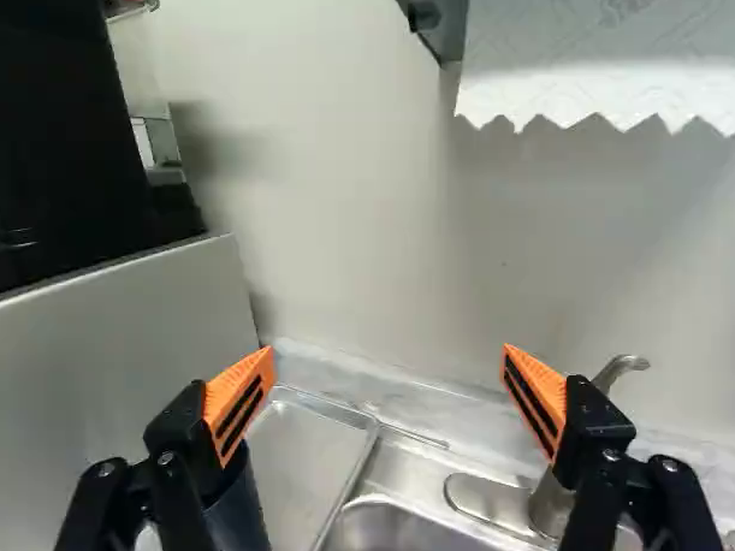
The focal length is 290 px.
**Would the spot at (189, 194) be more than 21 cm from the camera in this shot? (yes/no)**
yes

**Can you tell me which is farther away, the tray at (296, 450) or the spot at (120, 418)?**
the tray at (296, 450)

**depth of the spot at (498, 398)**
41.4 cm

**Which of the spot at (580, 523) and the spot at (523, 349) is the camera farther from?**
the spot at (523, 349)

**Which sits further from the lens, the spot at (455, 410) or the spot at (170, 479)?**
the spot at (455, 410)

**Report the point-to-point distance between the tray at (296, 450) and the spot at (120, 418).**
24.0 cm

